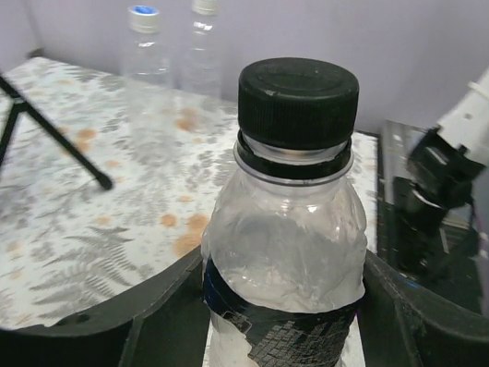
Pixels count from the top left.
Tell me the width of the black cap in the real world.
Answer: 1.1 inches.
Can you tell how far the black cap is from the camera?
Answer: 3.0 inches.
